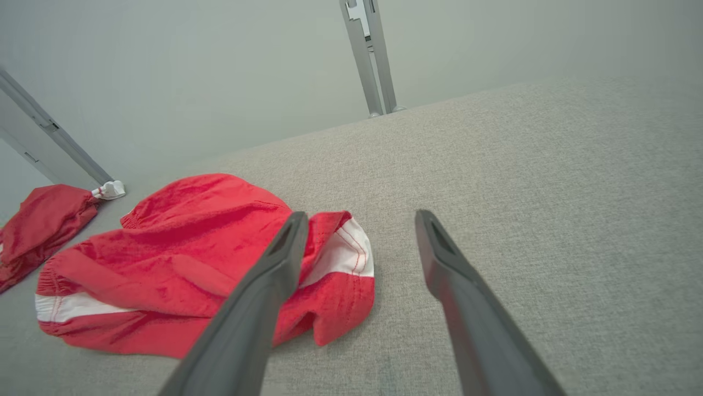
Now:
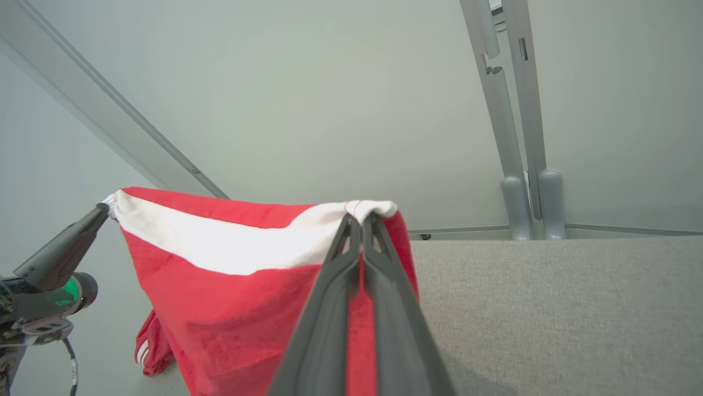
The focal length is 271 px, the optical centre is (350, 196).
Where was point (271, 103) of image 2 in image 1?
[162, 41]
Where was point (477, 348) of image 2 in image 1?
[344, 146]
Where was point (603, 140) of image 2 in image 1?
[426, 77]
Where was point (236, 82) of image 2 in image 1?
[124, 17]
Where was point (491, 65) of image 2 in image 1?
[352, 16]
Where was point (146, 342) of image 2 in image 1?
[10, 248]
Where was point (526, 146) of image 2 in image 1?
[381, 84]
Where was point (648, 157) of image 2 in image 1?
[453, 89]
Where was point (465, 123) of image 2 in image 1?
[337, 63]
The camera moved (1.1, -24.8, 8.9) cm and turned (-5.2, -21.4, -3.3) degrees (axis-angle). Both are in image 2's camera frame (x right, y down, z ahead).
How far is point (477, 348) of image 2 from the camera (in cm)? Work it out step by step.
Match in image 1: (344, 146)
Lens distortion: small
Corrected for the turn = (344, 146) rotated by (5.2, 21.4, 3.3) degrees = (454, 118)
Shift in y = 118 - 348 = -230 px
Pixels from centre = 118 - 196 = -78 px
Depth = (focal length * move down - pixels from centre * move ahead) / shift = (271 * (-24.8) - (-78) * 8.9) / (-230) = (-6720.8 - (-694.2)) / (-230) = -6026.6 / (-230) = 26.2 cm
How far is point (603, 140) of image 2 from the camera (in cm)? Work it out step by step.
Match in image 1: (426, 77)
Lens distortion: too large to triangulate
Depth ≈ 45.3 cm
